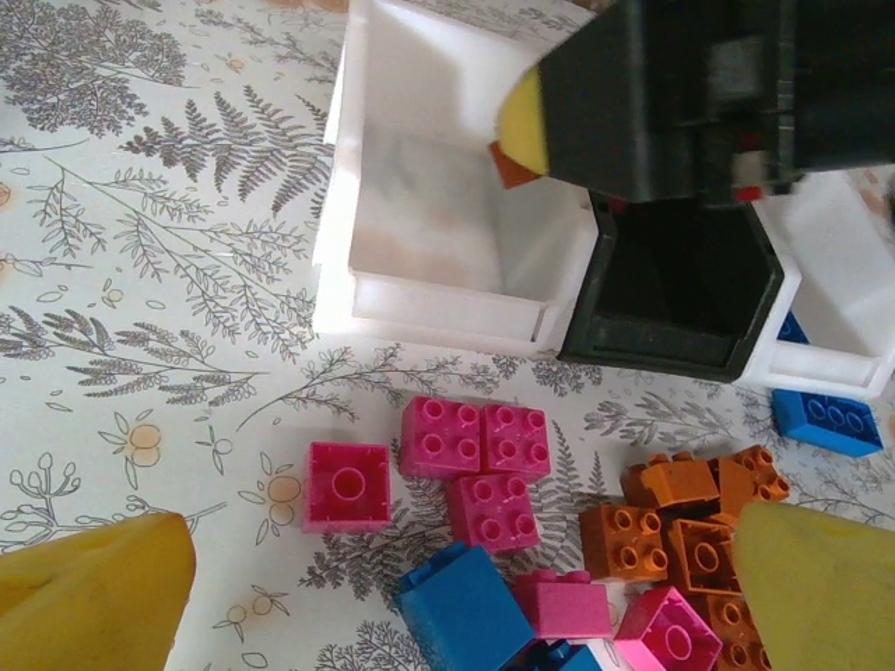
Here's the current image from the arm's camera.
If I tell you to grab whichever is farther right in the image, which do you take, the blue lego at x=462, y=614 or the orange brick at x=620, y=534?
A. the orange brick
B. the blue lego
A.
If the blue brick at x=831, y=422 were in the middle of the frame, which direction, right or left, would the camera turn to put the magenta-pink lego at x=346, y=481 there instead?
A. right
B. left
B.
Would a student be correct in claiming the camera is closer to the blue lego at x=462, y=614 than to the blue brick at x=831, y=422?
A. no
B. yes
B.
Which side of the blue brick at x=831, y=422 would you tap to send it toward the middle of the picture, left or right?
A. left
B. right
B.
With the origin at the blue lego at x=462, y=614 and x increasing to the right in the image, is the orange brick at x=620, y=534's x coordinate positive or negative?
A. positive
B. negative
A.
